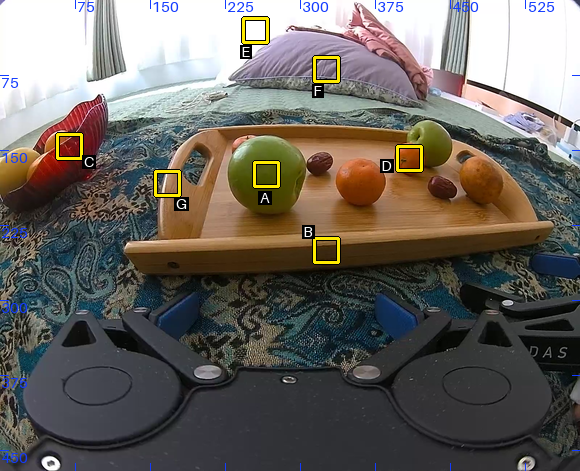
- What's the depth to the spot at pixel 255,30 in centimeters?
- 123.4cm.
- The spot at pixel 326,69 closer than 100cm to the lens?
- Yes.
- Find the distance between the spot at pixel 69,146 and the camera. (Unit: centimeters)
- 22.2cm.
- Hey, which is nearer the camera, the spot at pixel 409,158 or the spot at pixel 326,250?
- The spot at pixel 326,250.
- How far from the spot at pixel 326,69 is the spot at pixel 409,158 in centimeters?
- 70.0cm.
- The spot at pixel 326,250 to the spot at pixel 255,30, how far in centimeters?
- 158.6cm.
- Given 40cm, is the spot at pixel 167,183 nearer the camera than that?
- Yes.
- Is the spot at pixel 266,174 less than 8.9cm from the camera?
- No.
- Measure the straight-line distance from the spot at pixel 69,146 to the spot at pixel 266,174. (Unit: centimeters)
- 24.5cm.
